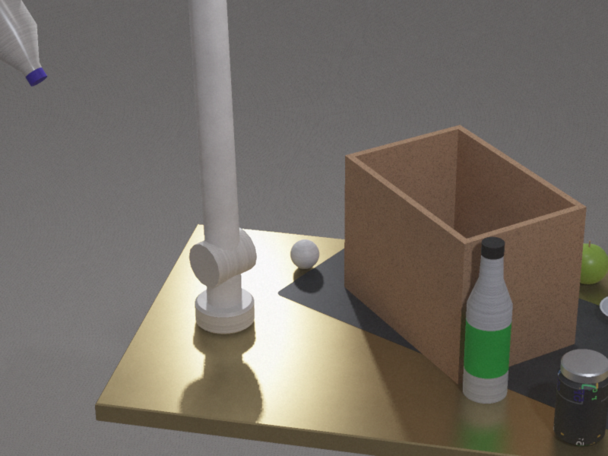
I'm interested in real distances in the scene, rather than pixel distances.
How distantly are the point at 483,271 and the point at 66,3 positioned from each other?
3.993m

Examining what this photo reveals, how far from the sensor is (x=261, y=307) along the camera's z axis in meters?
2.427

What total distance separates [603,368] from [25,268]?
7.950 ft

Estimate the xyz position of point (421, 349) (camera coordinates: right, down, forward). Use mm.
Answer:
(165, 170, 2313)

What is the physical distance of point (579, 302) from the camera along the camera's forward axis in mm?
2431

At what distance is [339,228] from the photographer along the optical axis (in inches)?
173.92

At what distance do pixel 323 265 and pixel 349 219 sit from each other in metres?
0.147

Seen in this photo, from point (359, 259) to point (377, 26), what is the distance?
334.2 cm

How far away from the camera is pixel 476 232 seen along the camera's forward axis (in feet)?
8.102

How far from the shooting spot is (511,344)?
2268 millimetres

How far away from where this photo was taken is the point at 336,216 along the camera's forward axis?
4477 millimetres

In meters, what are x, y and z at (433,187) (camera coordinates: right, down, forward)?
(0.194, -0.061, 2.468)

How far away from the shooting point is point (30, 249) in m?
4.327

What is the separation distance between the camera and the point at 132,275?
4207mm

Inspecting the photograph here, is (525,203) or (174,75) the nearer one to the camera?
(525,203)

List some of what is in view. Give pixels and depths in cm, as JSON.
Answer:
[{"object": "jar", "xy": [581, 397], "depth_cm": 208.1}, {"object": "ball", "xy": [304, 254], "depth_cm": 249.4}]

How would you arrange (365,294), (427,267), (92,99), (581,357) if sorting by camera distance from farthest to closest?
(92,99) > (365,294) > (427,267) > (581,357)

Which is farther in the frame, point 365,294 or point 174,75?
point 174,75
